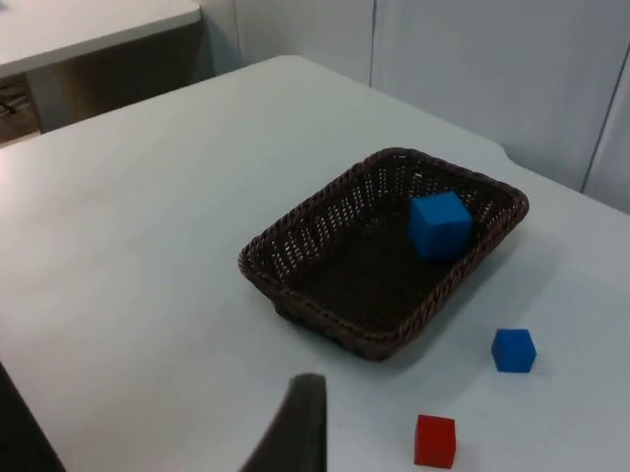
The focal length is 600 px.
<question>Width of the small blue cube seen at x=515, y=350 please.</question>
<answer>1.6 inches</answer>
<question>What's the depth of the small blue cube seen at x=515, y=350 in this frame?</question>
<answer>21.4 inches</answer>
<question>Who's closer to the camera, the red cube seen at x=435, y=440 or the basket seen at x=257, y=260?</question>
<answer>The red cube</answer>
